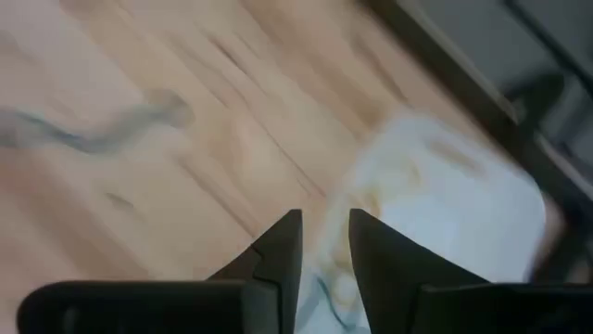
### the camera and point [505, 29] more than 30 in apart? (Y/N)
N

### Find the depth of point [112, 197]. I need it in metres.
Approx. 0.243 m

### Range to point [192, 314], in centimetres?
Approx. 3.7 cm

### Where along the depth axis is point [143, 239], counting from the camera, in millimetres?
Approx. 241 mm

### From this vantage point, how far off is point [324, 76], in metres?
Approx. 0.296 m

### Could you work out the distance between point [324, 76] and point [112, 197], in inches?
Approx. 8.5 in

